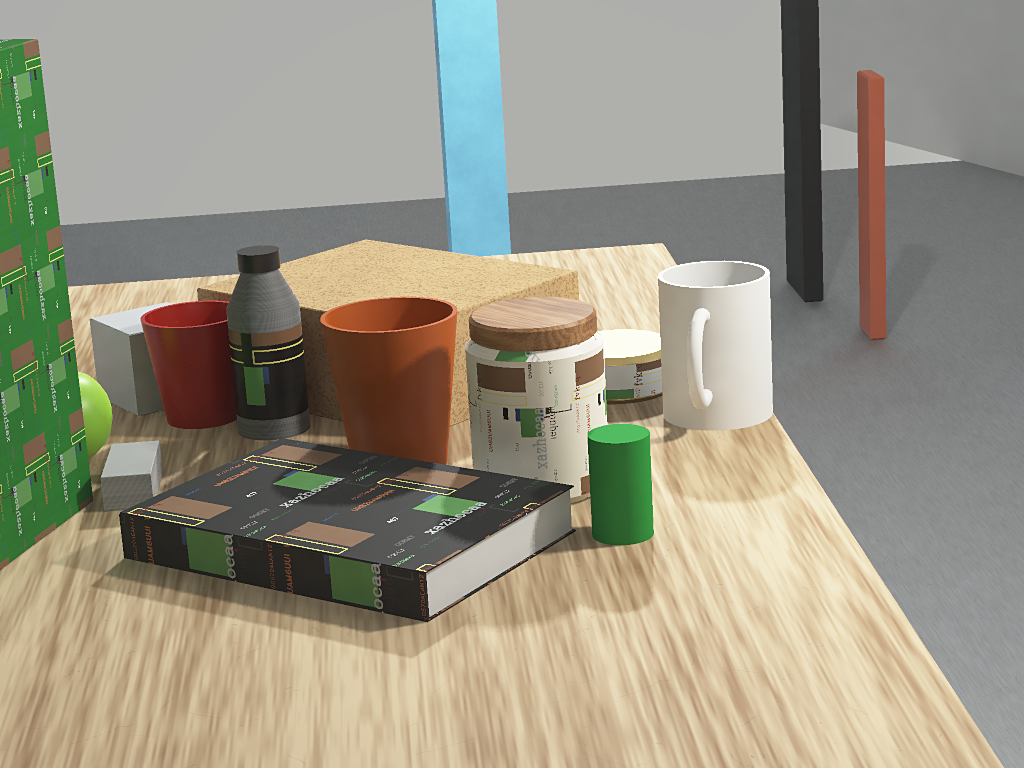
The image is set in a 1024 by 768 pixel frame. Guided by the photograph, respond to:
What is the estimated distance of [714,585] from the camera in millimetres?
1223

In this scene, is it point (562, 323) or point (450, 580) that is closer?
point (450, 580)

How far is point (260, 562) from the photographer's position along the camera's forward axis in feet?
4.12

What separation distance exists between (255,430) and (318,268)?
0.19m

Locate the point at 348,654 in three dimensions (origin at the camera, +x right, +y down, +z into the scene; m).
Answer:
(-0.088, 0.146, 1.159)

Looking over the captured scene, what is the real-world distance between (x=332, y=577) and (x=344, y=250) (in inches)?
21.47

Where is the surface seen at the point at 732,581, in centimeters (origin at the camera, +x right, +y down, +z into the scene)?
(12.6, 11.2, 122.7)

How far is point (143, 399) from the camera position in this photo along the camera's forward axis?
1601 millimetres

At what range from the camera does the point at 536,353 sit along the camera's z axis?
1.33 meters

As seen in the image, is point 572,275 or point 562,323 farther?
point 572,275

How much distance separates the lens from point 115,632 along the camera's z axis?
1.21m

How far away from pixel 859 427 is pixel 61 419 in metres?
2.65

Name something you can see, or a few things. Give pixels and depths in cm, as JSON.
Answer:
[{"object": "jar", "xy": [535, 389], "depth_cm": 133.5}, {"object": "bottle", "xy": [266, 349], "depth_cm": 150.9}]

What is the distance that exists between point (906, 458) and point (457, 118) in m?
1.11

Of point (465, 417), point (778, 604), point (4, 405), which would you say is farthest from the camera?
point (465, 417)

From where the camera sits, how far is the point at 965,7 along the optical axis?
597.7 cm

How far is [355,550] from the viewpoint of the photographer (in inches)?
48.25

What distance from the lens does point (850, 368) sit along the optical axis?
4.22 meters
